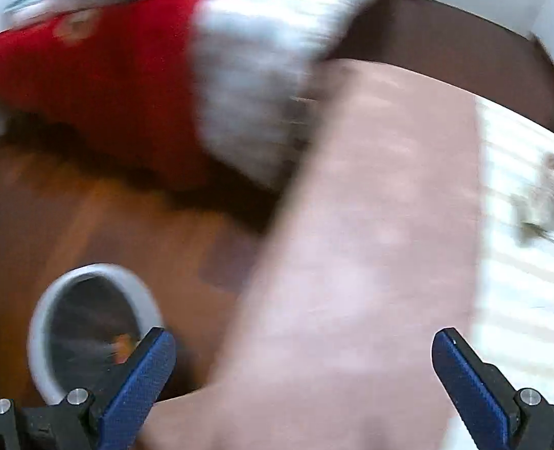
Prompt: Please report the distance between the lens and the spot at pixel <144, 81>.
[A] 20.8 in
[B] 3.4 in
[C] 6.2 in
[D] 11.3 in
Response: [A]

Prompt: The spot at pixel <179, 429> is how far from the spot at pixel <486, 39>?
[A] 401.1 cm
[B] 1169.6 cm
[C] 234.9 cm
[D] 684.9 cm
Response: [C]

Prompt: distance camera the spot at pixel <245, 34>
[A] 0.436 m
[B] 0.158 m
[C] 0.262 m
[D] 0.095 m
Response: [A]

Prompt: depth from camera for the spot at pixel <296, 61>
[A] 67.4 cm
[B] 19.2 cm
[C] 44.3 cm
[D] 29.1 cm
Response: [C]

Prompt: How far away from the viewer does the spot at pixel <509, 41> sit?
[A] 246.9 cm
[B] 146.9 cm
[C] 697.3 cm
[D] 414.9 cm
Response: [B]

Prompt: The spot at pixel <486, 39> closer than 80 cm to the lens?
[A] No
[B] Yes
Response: [A]

